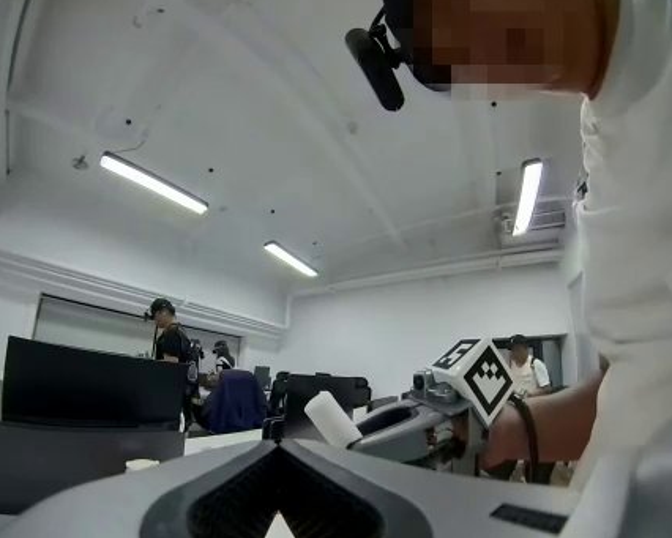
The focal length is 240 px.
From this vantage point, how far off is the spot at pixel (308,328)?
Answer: Close to 480 centimetres.
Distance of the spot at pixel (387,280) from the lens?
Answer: I'd say 428 centimetres.
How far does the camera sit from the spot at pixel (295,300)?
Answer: Roughly 522 centimetres from the viewpoint.
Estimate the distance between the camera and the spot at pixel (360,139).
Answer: Maybe 257 centimetres.
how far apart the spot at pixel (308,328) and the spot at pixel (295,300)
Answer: It's about 76 centimetres.
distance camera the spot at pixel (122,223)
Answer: Roughly 270 centimetres.
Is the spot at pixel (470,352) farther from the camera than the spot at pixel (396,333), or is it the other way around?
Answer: the spot at pixel (396,333)
